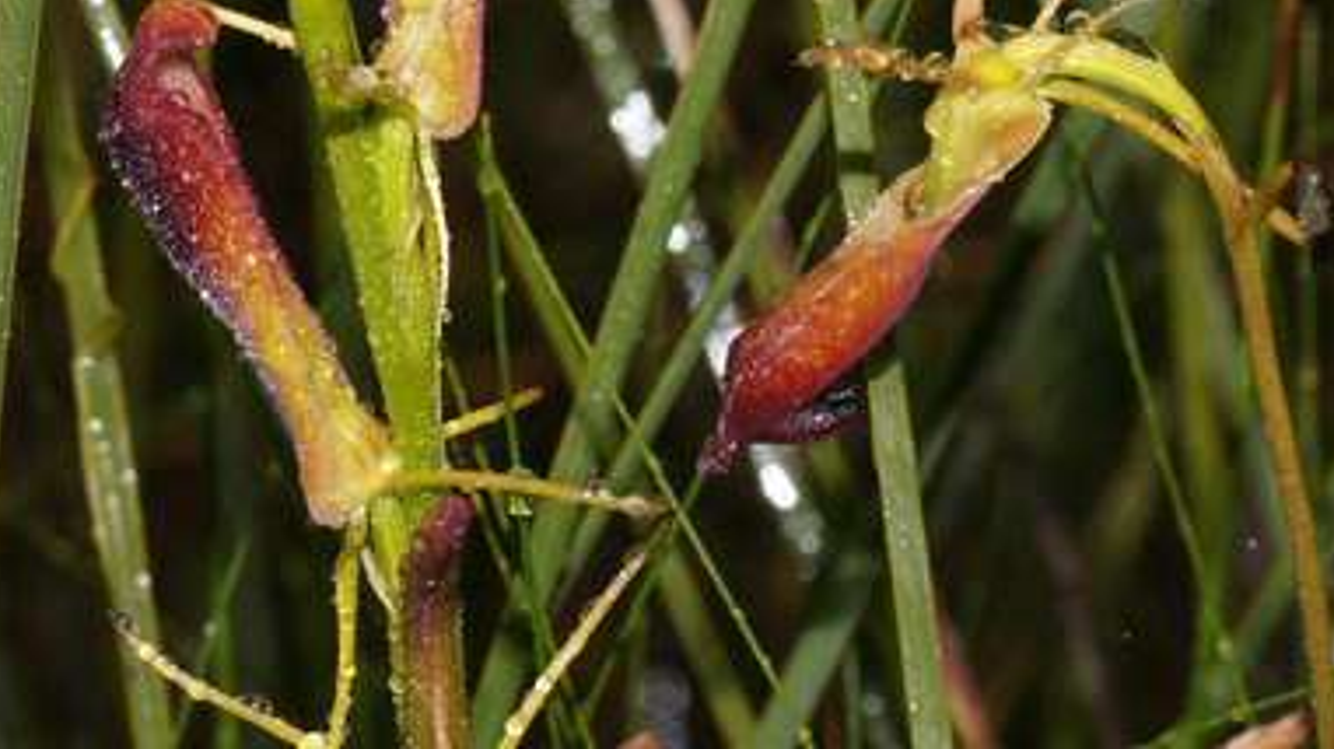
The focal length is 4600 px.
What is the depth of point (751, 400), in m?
0.222
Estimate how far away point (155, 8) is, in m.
0.218
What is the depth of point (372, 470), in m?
0.220
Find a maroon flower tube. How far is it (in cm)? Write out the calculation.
Position in the image: (236, 246)
Edge pixels: (138, 29), (355, 505)
Span in pixels = √((355 - 138)² + (505 - 29)²) = 523 px
Actual span ≈ 2.5 cm
Depth = focal length · actual span / span in pixels = 4600 · 2.5 / 523 = 22.0 cm
